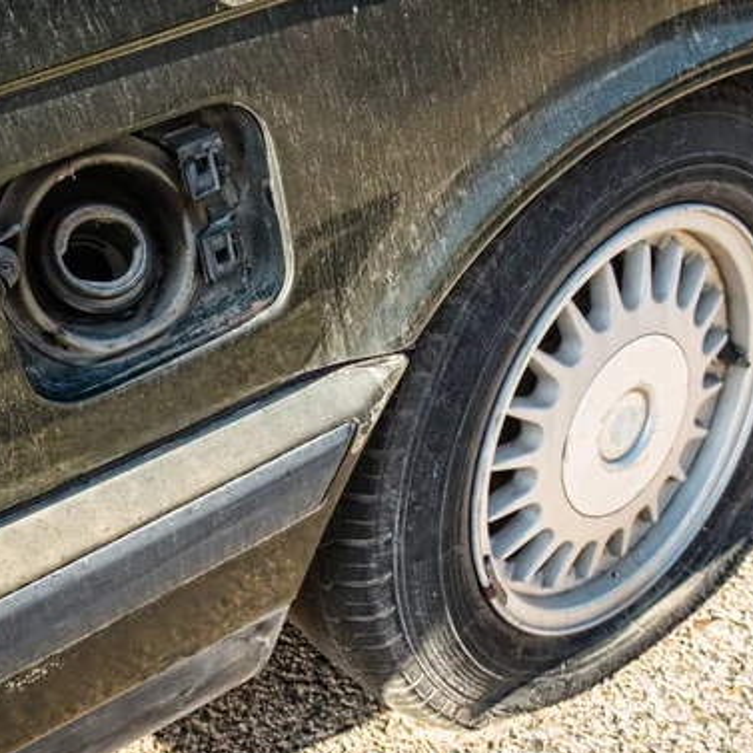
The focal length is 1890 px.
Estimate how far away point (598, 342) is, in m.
1.519
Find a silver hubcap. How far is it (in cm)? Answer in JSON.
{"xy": [620, 418], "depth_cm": 157.2}
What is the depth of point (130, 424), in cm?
123.4
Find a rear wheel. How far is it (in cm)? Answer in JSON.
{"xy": [580, 424], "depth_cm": 153.6}
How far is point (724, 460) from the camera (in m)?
1.717
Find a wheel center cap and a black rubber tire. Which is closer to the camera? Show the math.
Wheel center cap: at (626, 426), depth ≈ 158.3 cm
Black rubber tire: at (450, 396), depth ≈ 140.3 cm
Compare the depths: 140.3 < 158.3
Answer: black rubber tire
